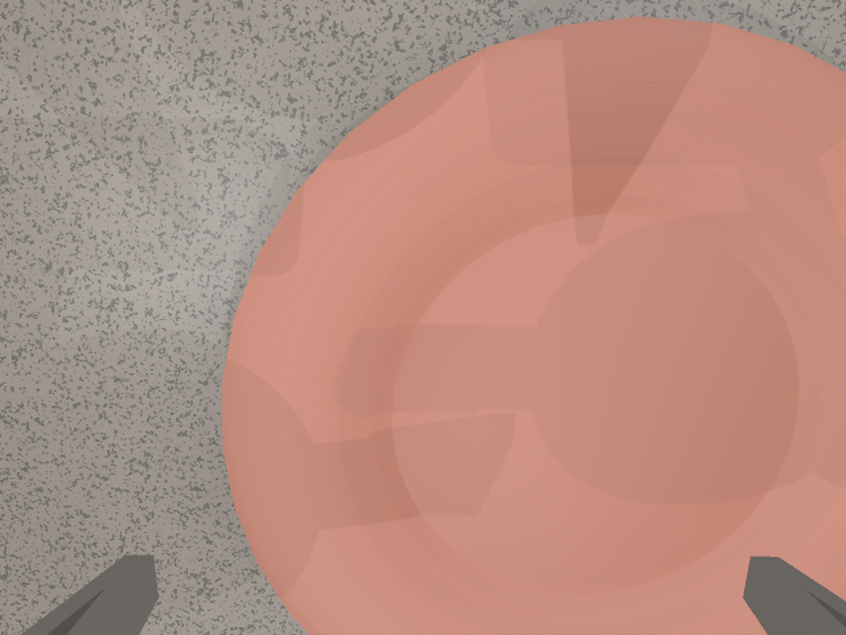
My fingers reach the plate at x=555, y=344 once I move 0.03 meters to the right, 0.01 meters up and 0.08 meters forward.
Lining my fingers up with the point at x=747, y=64 takes a sideways move of 0.07 meters to the right.
You point straight at the point at x=91, y=344 after moving 0.10 meters to the left and 0.01 meters up.
The TCP must translate sideways to align with the point at x=505, y=556, by 0.02 meters to the right.
For the arm to point straight at the point at x=747, y=64, its up/down shift in the gripper's own frame is 0.08 meters up.
Projected onto the approach axis, the distance from the fingertips to the point at x=747, y=64 comes to 0.07 meters.
Only counting the approach direction, the point at x=505, y=556 is forward of the fingertip plane by 0.08 meters.
